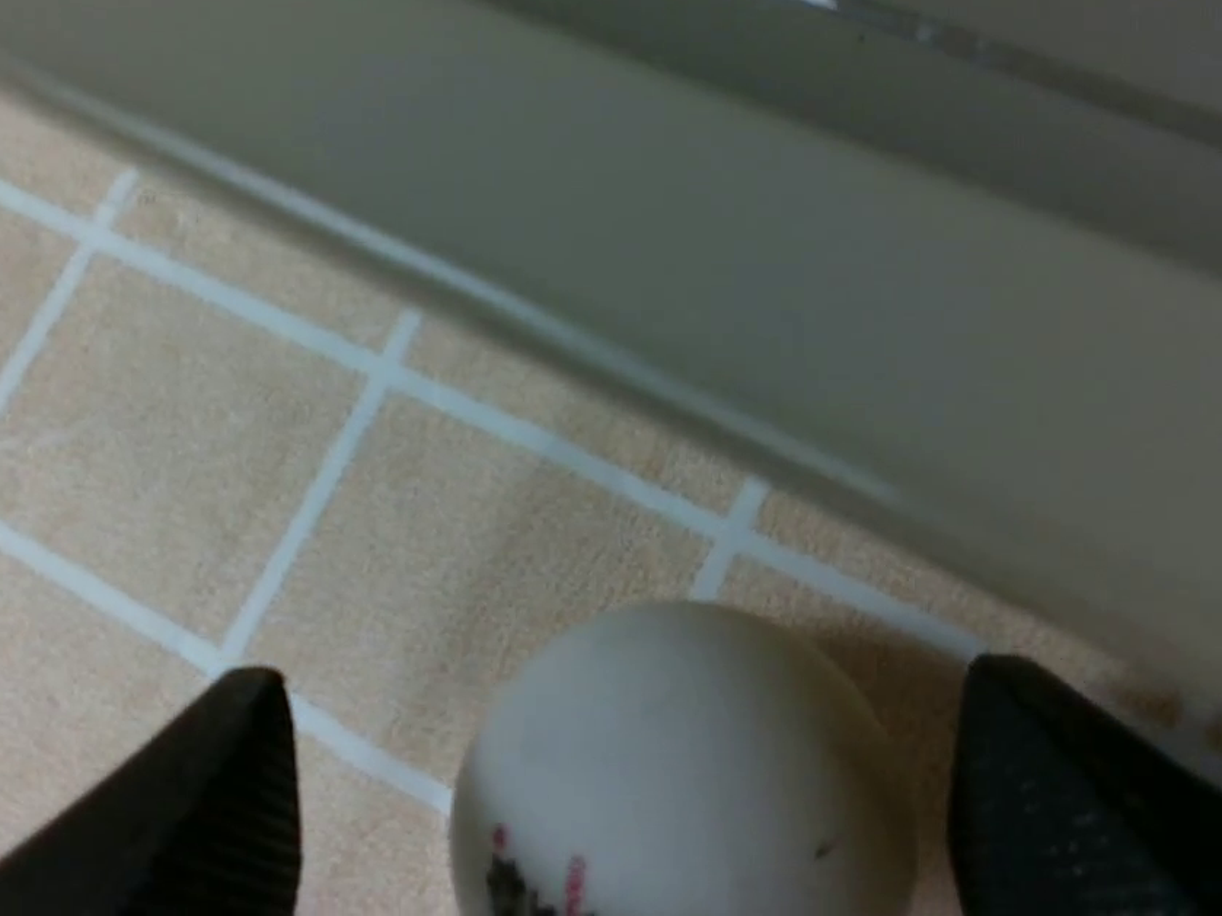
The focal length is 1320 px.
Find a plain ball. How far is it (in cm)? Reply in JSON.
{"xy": [680, 779], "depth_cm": 10.0}
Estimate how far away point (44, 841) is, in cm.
8.7
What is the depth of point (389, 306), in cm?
16.2
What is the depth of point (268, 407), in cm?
16.2
